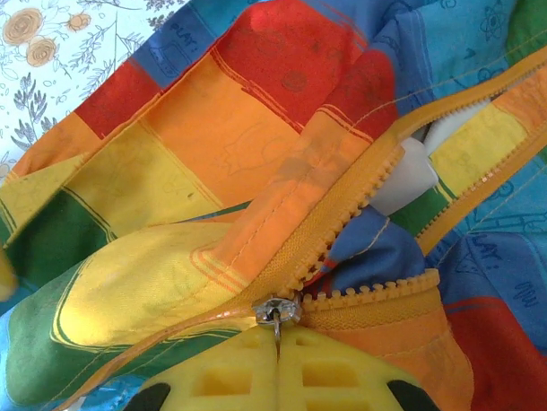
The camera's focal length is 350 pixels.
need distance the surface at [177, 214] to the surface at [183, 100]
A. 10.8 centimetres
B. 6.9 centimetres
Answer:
B.
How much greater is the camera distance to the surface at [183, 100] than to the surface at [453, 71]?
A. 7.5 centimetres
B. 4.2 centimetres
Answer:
B.
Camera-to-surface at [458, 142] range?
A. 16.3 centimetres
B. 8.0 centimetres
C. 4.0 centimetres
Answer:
A.
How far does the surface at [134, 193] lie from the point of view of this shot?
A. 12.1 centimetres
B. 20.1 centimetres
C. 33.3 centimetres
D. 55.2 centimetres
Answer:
B.
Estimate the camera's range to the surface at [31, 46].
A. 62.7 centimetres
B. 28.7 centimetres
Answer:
B.
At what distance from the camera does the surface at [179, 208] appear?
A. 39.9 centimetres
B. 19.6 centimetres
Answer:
B.
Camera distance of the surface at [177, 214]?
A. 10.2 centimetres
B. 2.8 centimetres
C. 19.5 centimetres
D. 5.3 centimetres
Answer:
C.
